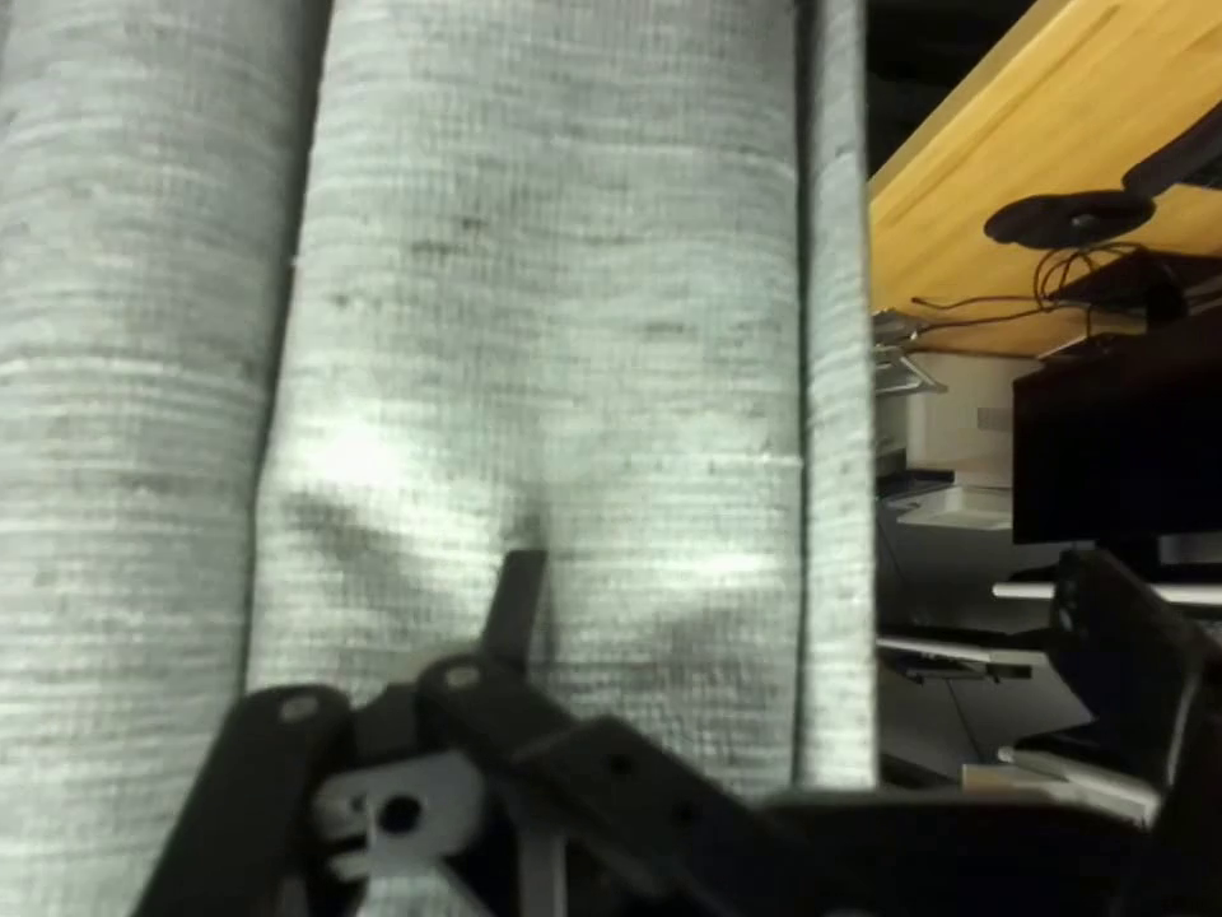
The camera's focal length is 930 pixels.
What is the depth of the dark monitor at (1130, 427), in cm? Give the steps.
Actual size ≈ 35.6 cm
Edges: (1128, 341), (1134, 536)
Size in the image = sqrt((1134 - 1128)^2 + (536 - 341)^2) = 195 px
Depth = focal length * actual size / size in the image = 930 * 35.6 / 195 = 169.8 cm
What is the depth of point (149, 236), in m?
0.171
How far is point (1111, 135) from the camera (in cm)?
124.4
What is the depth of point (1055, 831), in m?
0.091
